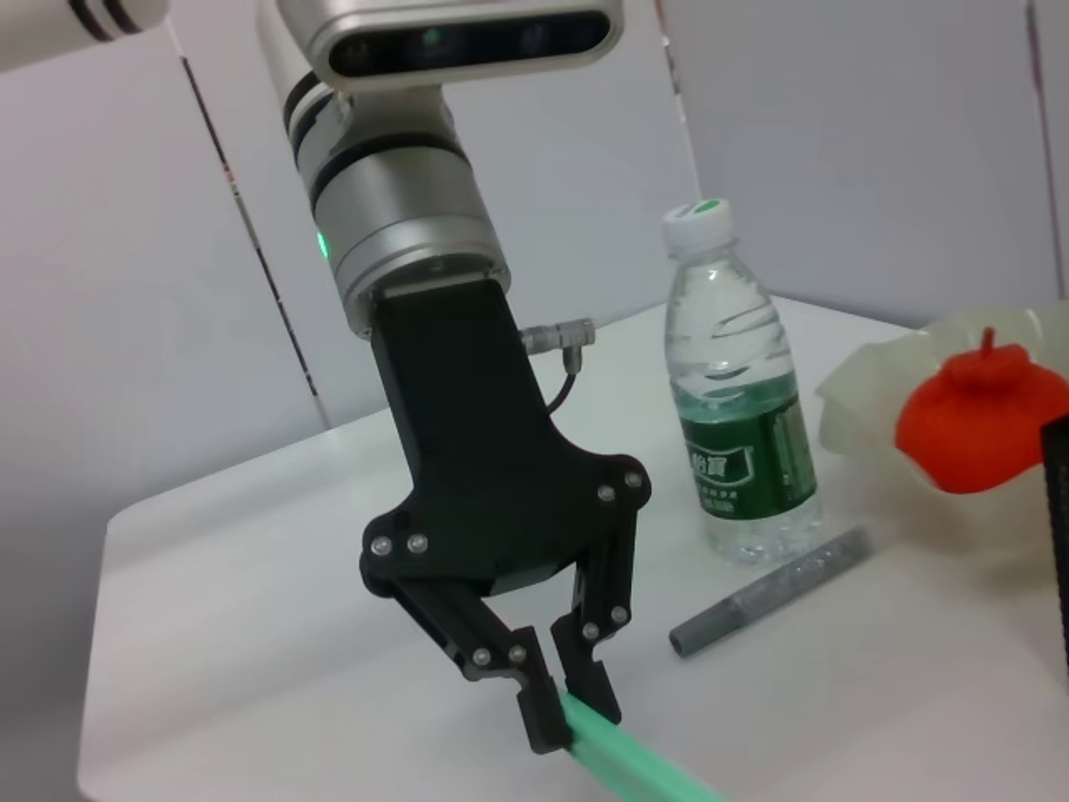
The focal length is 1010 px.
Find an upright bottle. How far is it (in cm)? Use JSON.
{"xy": [734, 410], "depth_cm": 46.9}
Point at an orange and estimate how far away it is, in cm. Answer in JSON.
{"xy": [986, 410], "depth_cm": 47.7}
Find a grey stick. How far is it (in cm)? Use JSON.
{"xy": [767, 592], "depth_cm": 46.0}
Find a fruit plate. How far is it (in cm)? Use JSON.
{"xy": [869, 393], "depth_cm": 54.9}
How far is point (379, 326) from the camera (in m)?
0.32
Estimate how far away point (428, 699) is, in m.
0.47
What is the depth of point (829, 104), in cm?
74.7
